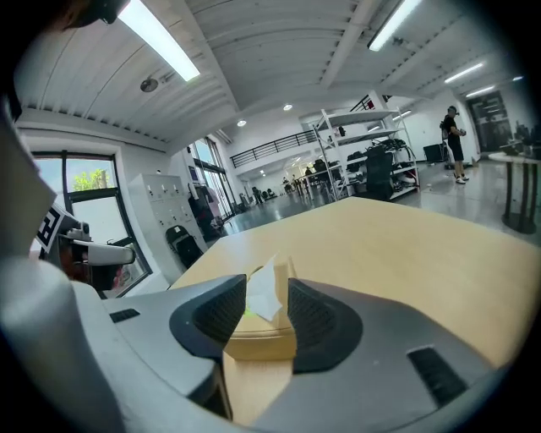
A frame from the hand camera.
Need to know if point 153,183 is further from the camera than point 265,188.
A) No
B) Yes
A
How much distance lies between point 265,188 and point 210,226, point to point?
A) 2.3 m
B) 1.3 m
A
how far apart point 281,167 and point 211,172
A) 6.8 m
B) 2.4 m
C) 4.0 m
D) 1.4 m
B
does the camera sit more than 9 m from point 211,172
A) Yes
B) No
B
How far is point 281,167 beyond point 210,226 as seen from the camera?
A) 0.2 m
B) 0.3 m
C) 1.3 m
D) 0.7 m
C
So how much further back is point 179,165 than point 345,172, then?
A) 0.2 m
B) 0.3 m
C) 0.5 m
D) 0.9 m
D
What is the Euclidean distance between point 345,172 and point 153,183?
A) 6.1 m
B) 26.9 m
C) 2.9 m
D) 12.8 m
C
